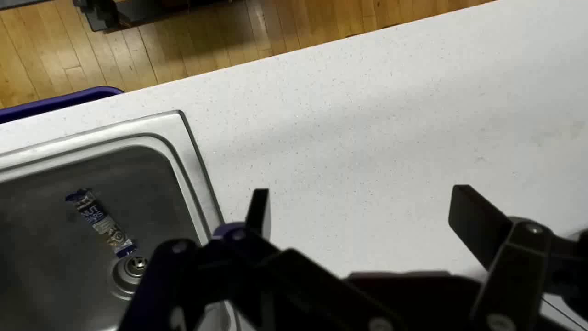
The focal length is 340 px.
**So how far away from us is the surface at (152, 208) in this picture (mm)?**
About 682 mm from the camera.

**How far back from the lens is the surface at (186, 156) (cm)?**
The depth is 54.3 cm.

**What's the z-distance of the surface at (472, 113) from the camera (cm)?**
Looks like 64.9 cm.

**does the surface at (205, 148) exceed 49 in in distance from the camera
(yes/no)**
no

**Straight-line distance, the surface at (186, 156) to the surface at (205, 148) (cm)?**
roughly 3.2 cm

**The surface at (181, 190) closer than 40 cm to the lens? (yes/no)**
no

